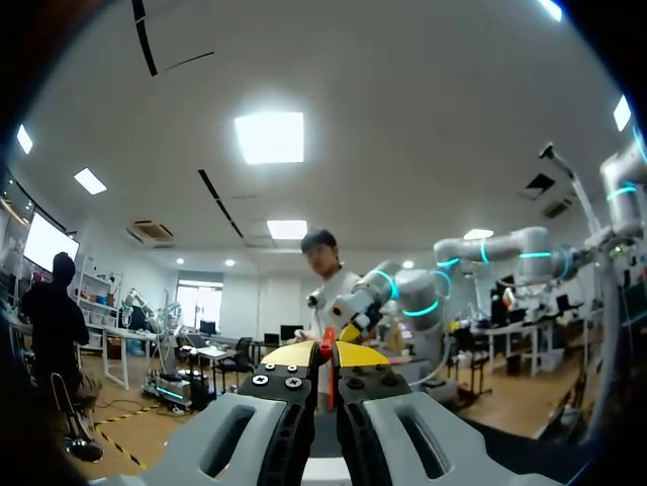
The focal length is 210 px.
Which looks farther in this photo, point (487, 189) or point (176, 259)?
point (176, 259)

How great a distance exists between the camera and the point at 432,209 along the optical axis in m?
2.891

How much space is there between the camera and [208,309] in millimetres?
4779

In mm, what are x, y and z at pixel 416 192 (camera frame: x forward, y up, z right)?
(2530, 740, 1127)

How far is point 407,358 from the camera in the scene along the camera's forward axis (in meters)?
1.591

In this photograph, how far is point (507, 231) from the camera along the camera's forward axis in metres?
3.601

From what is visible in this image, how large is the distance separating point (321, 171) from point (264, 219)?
1.276 m

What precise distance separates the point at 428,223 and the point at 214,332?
536.6 centimetres

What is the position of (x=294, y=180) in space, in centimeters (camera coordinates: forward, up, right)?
(229.0, 77.8, -37.6)

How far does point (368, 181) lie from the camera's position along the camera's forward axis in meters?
2.349

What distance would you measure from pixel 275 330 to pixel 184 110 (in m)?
4.645

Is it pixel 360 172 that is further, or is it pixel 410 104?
pixel 360 172

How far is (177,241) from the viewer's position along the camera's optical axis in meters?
3.516

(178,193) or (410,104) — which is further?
(178,193)

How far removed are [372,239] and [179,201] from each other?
10.610ft

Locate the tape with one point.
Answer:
(326, 349)

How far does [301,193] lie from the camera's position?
2524 mm

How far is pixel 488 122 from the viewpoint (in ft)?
4.341
